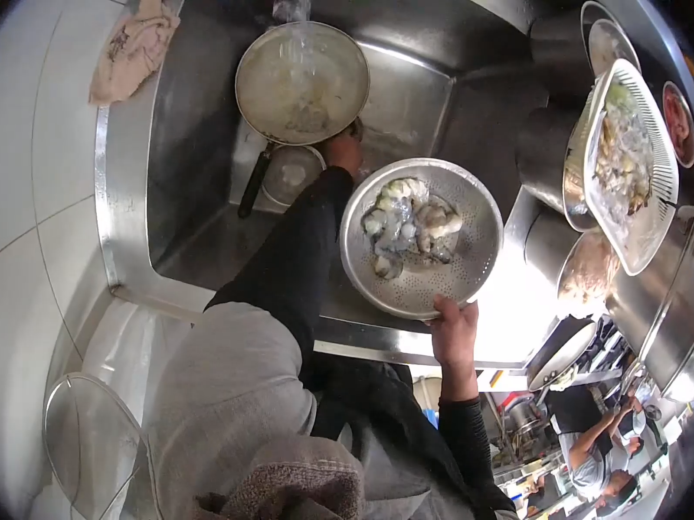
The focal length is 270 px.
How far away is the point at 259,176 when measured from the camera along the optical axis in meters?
0.55

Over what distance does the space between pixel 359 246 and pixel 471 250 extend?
0.17 meters

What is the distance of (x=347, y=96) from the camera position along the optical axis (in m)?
0.50

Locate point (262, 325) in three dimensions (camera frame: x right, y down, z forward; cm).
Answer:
(-6.2, 4.8, 18.5)

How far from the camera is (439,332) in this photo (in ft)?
1.24

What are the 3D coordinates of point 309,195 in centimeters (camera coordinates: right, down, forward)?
(-6.3, -10.9, 44.2)

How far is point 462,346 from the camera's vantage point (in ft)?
1.11

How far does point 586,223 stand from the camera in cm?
25.8

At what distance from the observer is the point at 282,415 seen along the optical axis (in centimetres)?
13.5

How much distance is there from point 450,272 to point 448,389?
187 mm

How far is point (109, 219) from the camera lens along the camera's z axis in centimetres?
29.1

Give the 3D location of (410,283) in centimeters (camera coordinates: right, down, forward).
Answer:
(10.2, 3.7, 41.9)

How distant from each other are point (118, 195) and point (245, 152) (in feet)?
1.28

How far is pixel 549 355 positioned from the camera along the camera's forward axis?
0.51 m

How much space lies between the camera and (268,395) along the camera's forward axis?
13.8 cm

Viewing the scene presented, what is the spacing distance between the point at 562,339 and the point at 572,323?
0.05 metres
